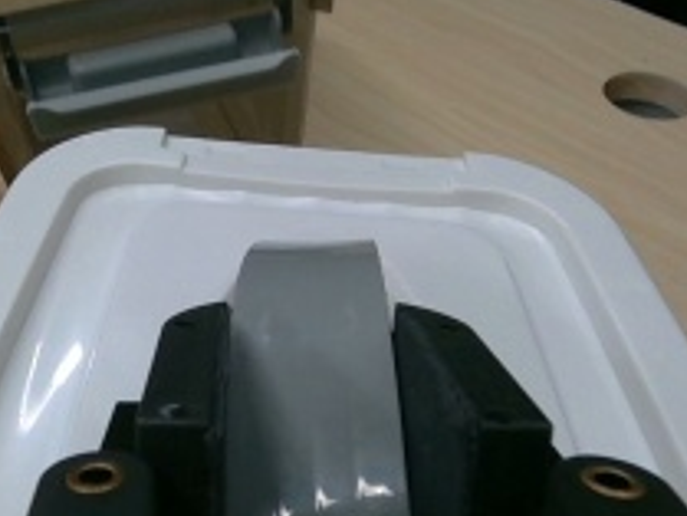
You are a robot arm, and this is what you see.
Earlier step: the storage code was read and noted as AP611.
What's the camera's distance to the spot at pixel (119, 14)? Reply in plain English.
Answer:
The spot at pixel (119, 14) sits 229mm from the camera.
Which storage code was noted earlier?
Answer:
AP611
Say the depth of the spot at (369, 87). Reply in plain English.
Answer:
The camera is separated from the spot at (369, 87) by 437mm.
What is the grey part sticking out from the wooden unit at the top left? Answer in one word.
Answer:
Handle
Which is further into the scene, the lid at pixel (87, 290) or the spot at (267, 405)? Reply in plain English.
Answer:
Between the lid at pixel (87, 290) and the spot at (267, 405), the object deeper in the scene is the lid at pixel (87, 290).
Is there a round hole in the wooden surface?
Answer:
Yes, there is.
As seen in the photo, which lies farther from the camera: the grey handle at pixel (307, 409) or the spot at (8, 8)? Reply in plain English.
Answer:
Of the two, the grey handle at pixel (307, 409) and the spot at (8, 8), the farther is the spot at (8, 8).
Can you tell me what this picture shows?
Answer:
A white plastic piece with a raised rim and rounded corners sits on a pale wooden surface, with black gripper parts and a grey strip in front and a wooden unit with a grey handle behind.
